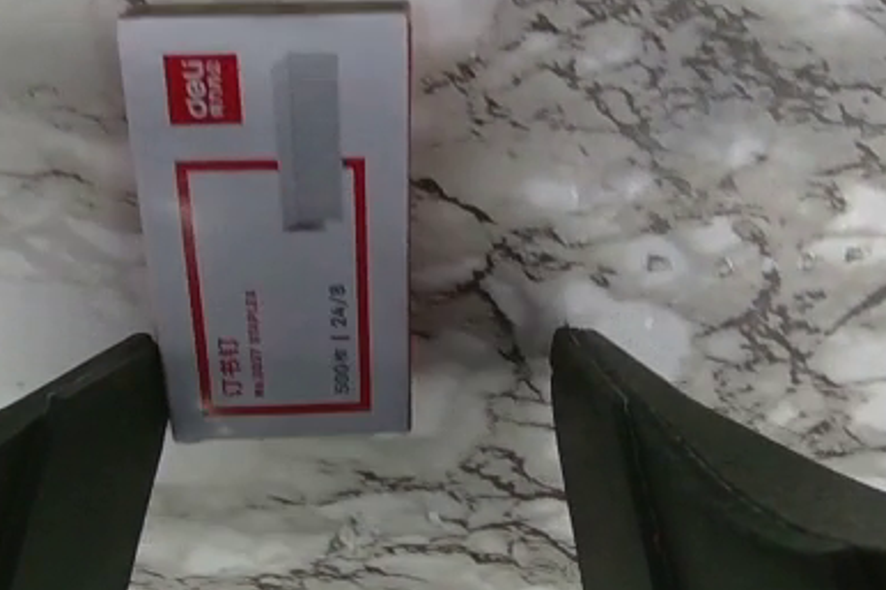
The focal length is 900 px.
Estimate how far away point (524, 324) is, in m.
0.15
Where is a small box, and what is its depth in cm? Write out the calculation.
Position in the image: (267, 111)
Edges: (143, 225), (406, 215)
Apparent span = sqrt((406 - 143)**2 + (225 - 215)**2) = 263 px
Real span ~ 3.9 cm
Distance = focal length * real span / apparent span = 900 * 3.9 / 263 = 13.3 cm
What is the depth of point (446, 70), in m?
0.13
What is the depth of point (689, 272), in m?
0.15
